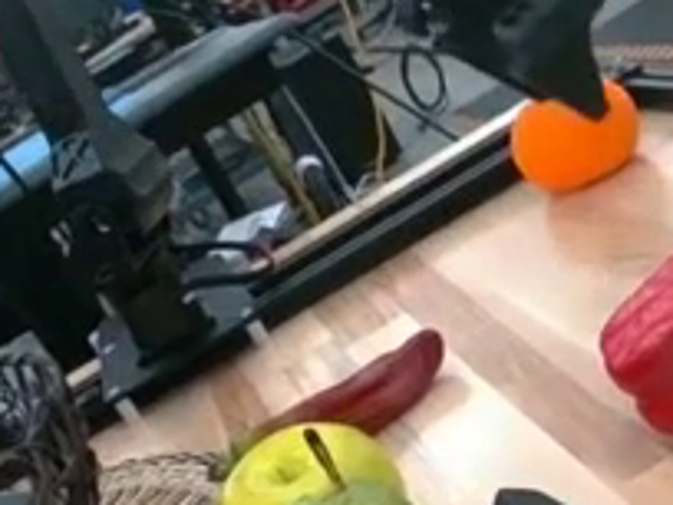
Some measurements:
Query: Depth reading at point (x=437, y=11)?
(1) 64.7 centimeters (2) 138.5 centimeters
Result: 1
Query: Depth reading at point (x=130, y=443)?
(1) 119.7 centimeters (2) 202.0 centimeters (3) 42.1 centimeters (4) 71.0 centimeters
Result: 4
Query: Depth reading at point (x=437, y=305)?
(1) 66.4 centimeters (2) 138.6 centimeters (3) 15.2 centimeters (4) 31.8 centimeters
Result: 1
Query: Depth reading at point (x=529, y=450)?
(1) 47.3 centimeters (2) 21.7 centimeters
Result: 1
